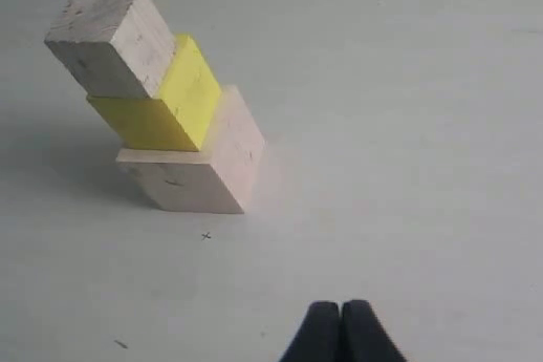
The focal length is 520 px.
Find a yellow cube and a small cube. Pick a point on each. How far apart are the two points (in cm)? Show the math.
Yellow cube: at (173, 121), depth ≈ 35.7 cm
Small cube: at (211, 179), depth ≈ 40.2 cm
Difference in the image plane ≈ 4.2 cm
Depth difference = 40.2 - 35.7 = 4.5 cm
Total distance = √(difference in the image plane² + depth difference²) = √(4.2² + 4.5²) = 6.2 cm
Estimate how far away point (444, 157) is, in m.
0.434
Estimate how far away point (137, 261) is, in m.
0.450
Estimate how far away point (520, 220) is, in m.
0.391
